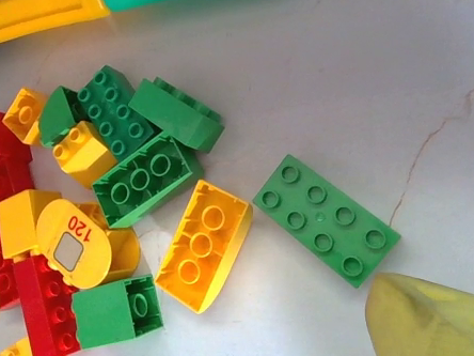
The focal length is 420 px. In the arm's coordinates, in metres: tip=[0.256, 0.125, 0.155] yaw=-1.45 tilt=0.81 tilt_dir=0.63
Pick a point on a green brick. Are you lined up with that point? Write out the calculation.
Green brick: pixel (325, 218)
Where the gripper would land, going straight down: (306, 259)
Error right in the picture ≈ 0.013 m
Error up in the picture ≈ 0.020 m
Picture right, in the arm's axes = (cos(yaw), sin(yaw)) = (cos(-1.45), sin(-1.45)) = (0.121, -0.993)
Picture up, in the arm's axes = (-sin(yaw), cos(yaw)) = (0.993, 0.121)
Move = error right × picture right + error up × picture up = 0.013 × (0.121, -0.993) + 0.020 × (0.993, 0.121) = (0.021, -0.010) m
Target = tip + move = (0.256, 0.125) + (0.021, -0.010) = (0.277, 0.115) m
Length of the move = √(0.021² + (-0.010)²) = 0.023 m
Lined up (within 0.02 m)? 0.023 ≥ 0.02, so no
